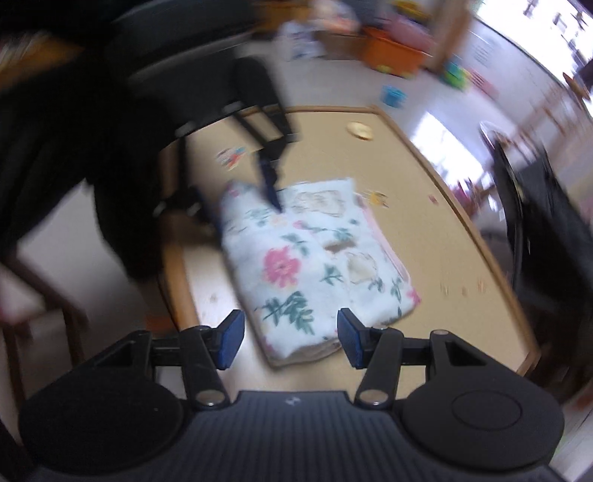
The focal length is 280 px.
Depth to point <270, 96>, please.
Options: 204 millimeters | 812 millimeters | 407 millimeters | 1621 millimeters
204 millimeters
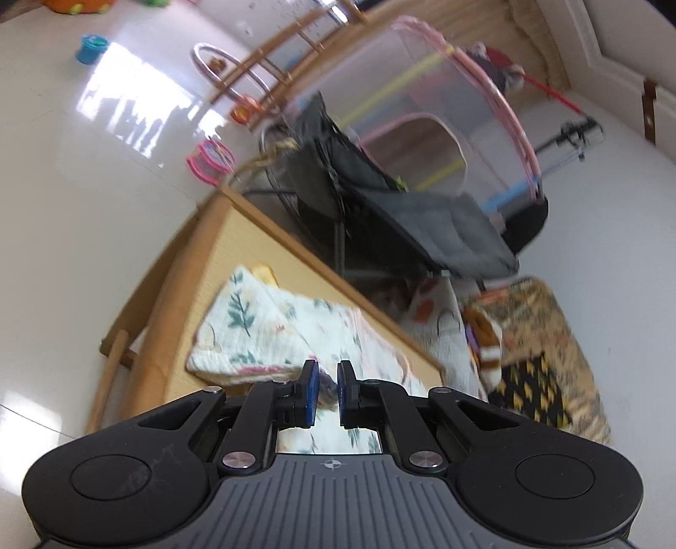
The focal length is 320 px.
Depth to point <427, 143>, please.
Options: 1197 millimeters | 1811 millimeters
1197 millimeters
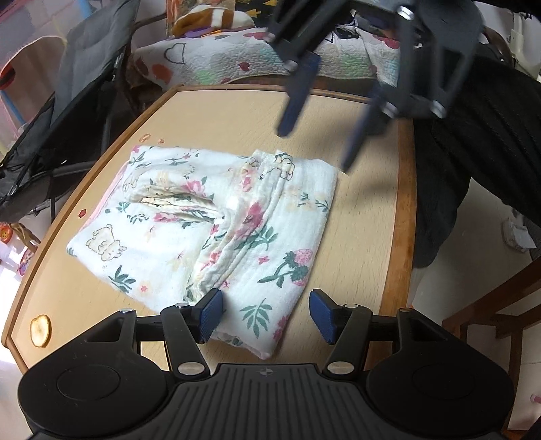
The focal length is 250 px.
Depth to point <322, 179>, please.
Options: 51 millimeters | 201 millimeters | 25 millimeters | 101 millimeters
201 millimeters
